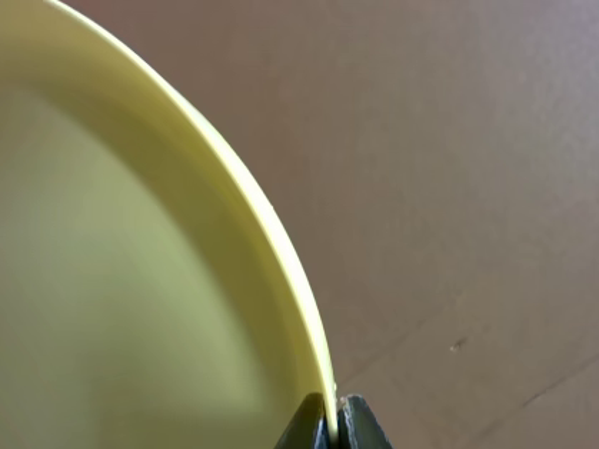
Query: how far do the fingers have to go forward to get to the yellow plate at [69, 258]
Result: 48 mm
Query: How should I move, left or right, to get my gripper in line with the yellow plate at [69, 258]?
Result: Left
